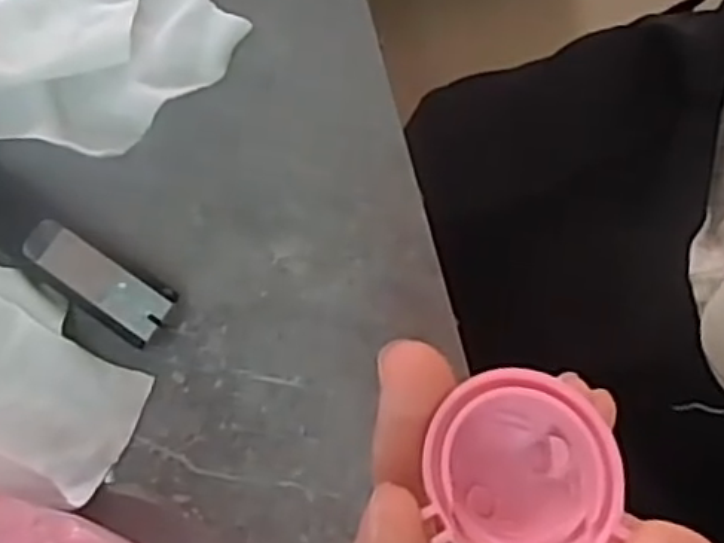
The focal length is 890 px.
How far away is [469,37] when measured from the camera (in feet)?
3.398

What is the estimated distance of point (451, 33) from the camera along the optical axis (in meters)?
1.033

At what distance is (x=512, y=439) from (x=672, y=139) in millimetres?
280

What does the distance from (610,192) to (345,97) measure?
0.693 feet

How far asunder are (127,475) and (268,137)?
0.083 meters

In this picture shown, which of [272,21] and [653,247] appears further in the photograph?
[653,247]

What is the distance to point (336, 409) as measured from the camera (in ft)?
0.664

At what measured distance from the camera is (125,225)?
0.665ft

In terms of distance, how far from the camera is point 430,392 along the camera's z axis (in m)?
0.140

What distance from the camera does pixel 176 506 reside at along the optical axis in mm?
195

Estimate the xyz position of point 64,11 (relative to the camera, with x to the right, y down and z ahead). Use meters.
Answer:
(-0.070, -0.062, 0.201)

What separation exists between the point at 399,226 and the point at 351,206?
1.2 centimetres

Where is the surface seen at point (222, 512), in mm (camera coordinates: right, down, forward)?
(-31, 52, 196)

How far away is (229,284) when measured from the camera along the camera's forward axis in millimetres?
205

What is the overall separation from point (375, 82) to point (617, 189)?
0.207 metres

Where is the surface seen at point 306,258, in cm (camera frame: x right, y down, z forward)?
(-1.3, -0.3, 20.8)

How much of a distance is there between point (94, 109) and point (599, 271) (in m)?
0.261

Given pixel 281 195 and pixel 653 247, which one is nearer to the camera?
pixel 281 195

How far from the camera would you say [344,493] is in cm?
20.0

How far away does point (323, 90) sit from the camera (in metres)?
0.215
